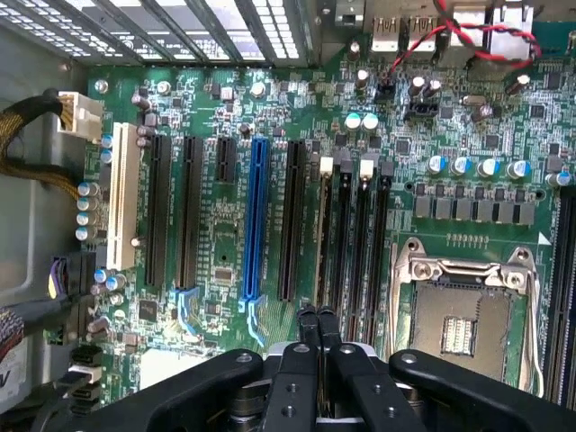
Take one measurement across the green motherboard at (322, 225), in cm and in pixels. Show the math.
Physical size: about 23.7 cm
Edges: (137, 230), (556, 219)
Size in pixels = sqrt((556 - 137)^2 + (230 - 219)^2) = 419 px
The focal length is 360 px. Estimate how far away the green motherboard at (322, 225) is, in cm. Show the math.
Depth = focal length * physical size / size in pixels = 360 * 23.7 / 419 = 20.4 cm
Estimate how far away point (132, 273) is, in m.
0.221
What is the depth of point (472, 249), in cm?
19.0
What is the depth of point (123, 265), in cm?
20.8
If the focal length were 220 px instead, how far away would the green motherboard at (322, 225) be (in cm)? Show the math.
Depth = focal length * physical size / size in pixels = 220 * 23.7 / 419 = 12.4 cm
